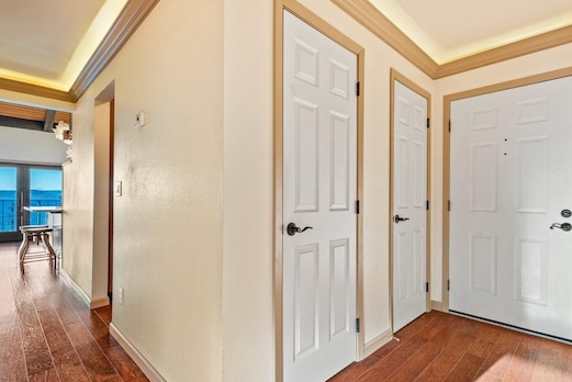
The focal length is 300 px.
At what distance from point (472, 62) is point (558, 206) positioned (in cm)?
147

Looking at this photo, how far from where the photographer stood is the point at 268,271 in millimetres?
1509

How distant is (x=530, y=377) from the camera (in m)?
1.75

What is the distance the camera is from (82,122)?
3.72 metres

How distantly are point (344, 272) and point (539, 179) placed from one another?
186 cm

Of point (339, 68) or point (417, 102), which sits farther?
point (417, 102)

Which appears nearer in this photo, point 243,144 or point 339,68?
point 243,144

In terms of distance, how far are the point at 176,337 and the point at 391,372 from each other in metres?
1.34

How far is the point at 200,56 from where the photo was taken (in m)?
1.54

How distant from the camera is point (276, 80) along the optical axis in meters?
1.55

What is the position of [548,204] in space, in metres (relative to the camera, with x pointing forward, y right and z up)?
(2.28, 2.12, -0.11)

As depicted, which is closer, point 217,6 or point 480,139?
point 217,6

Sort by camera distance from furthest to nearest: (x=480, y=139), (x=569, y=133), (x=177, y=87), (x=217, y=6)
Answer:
(x=480, y=139)
(x=569, y=133)
(x=177, y=87)
(x=217, y=6)

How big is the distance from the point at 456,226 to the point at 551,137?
41.7 inches

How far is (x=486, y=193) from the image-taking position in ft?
8.58

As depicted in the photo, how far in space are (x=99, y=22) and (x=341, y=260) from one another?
263cm

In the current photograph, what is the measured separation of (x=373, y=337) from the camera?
2.15m

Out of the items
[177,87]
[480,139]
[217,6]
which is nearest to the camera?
[217,6]

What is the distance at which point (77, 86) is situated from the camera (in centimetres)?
362

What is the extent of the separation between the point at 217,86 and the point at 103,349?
2.15 metres

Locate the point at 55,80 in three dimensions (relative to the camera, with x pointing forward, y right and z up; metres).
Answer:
(3.78, -2.64, 1.27)

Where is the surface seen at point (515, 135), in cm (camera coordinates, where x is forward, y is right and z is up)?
(246, 198, 48)

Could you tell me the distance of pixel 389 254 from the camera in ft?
7.68
